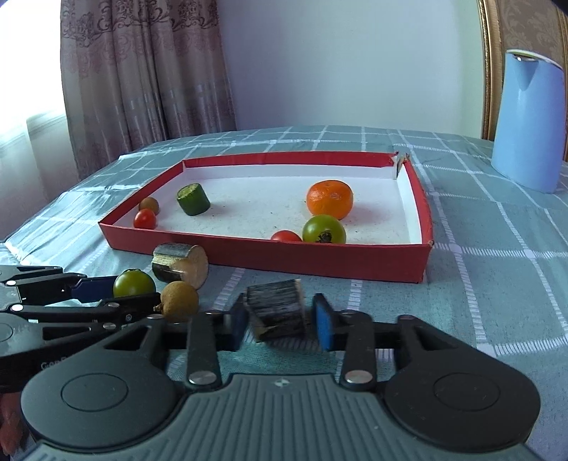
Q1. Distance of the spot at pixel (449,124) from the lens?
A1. 839 mm.

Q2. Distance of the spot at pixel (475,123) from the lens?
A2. 767 mm.

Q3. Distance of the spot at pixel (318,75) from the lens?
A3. 1020 mm.

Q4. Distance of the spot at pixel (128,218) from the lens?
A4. 286 mm.

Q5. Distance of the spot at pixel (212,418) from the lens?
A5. 43 mm.

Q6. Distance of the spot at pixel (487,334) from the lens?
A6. 126 mm.

